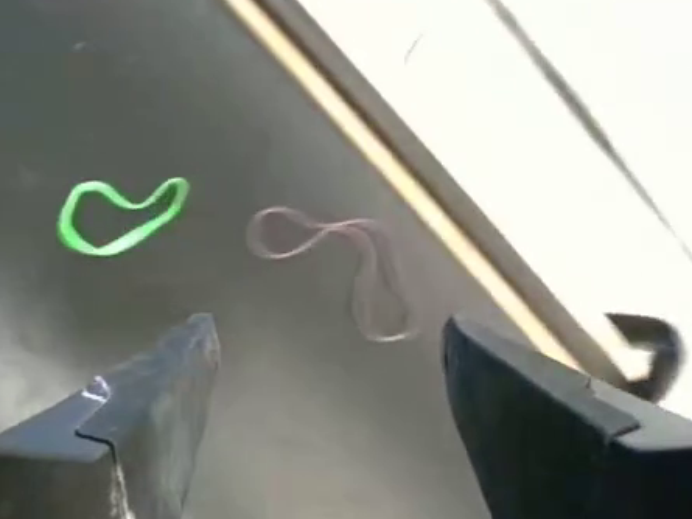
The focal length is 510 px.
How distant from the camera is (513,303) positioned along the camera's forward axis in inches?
14.47

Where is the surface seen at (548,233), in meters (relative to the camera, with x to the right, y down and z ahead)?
(0.152, -0.020, 0.404)

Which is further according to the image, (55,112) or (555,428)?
(55,112)

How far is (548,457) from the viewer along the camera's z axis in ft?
0.24

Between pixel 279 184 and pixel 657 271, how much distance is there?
0.33 meters

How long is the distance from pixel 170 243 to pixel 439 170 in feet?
0.58

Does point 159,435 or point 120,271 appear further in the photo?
point 120,271

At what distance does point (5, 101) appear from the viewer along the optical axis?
0.25 m

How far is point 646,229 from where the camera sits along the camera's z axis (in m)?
0.45

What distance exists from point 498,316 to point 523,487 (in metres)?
0.30

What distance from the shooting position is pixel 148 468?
6.5 cm

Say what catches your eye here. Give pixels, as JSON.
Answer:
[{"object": "green rubber band", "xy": [120, 213]}]

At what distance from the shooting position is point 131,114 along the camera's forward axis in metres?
0.28

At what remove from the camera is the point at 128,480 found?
0.193ft

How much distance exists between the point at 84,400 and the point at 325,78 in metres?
0.29

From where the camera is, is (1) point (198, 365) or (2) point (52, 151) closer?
(1) point (198, 365)

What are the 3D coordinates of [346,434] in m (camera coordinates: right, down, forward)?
(-0.001, 0.107, 0.311)

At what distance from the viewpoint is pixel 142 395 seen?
66 millimetres
